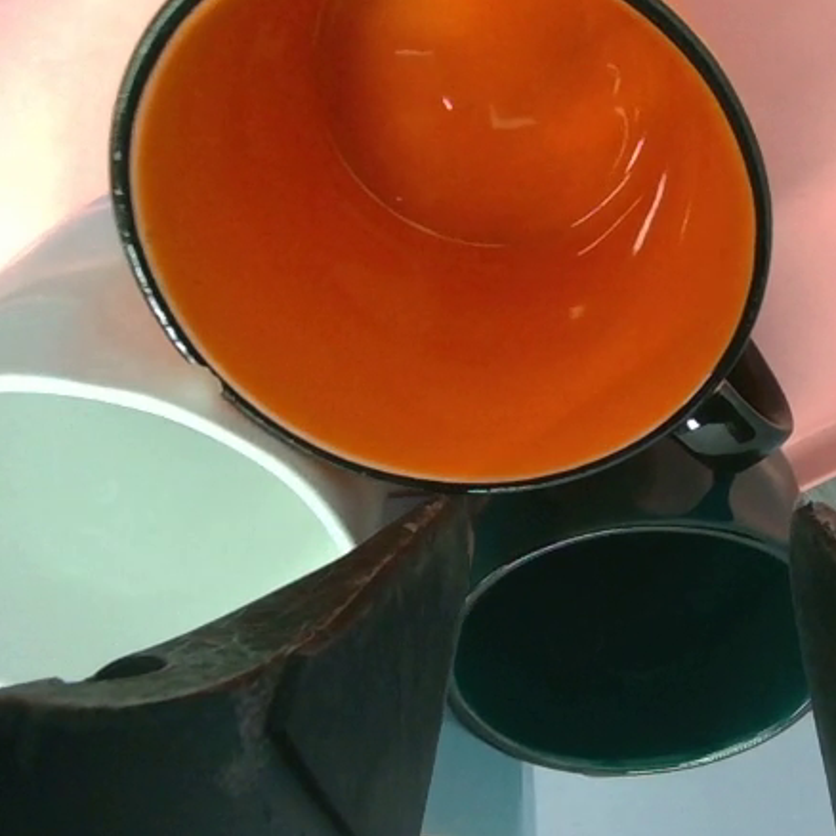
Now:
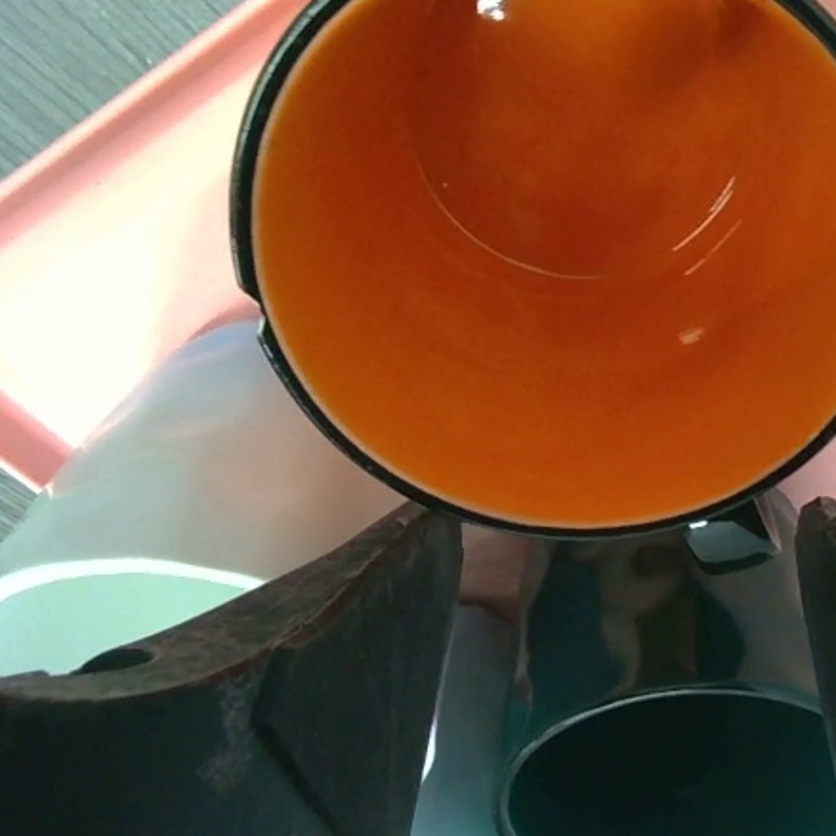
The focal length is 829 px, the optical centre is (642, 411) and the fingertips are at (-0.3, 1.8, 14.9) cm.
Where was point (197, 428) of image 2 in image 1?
[88, 266]
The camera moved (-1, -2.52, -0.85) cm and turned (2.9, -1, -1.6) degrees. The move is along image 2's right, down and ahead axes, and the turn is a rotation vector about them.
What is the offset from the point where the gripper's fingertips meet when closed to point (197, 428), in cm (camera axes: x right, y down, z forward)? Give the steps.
Match in image 1: (88, 266)
Lens distortion: small
Corrected for the turn = (88, 266) rotated by (-2.9, 1, 1.6) degrees = (117, 295)
Shift in y = 295 − 428 = -133 px
Pixels from centre = 295 − 411 = -116 px
Depth = (focal length × move down − pixels from centre × move ahead) / shift = (829 × (-2.52) − (-116) × (-0.85)) / (-133) = (-2089.08 − 98.6) / (-133) = -2187.68 / (-133) = 16.4 cm
Right of the camera = (x − centre x) × depth / focal length = (197 − 642) × 16.4 / 829 = -8.8 cm
Down from the camera = (y − centre y) × depth / focal length = (428 − 411) × 16.4 / 829 = 0.3 cm
Offset = (right, down, depth) − fingertips = (-8.8, 0.3, 16.4) − (-0.3, 1.8, 14.9) = (-8.5, -1.5, 1.5) cm
Between the fingers? no
